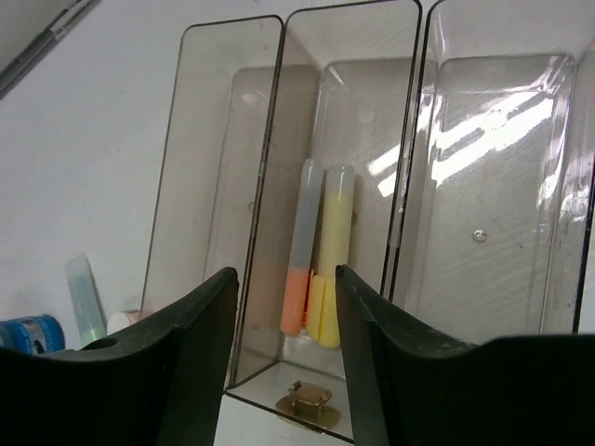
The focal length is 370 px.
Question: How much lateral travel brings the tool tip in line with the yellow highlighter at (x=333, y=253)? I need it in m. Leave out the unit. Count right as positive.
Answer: +0.027

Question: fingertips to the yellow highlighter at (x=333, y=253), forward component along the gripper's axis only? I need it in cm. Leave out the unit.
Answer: 5.5

